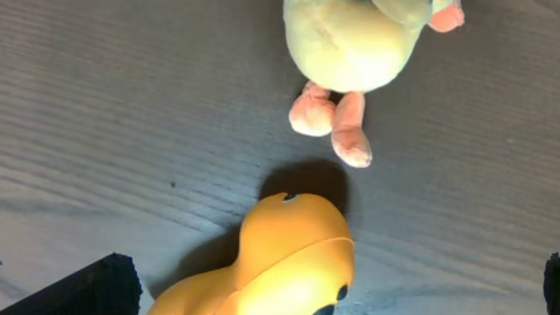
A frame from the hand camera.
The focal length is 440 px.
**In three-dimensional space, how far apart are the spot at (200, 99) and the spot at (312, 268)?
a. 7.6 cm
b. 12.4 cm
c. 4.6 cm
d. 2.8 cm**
b

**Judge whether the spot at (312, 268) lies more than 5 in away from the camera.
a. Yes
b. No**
a

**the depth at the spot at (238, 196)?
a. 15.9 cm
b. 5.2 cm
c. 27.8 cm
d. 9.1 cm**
c

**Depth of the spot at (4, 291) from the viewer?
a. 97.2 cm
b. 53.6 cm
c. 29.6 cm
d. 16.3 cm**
c

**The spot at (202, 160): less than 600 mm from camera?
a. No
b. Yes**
b

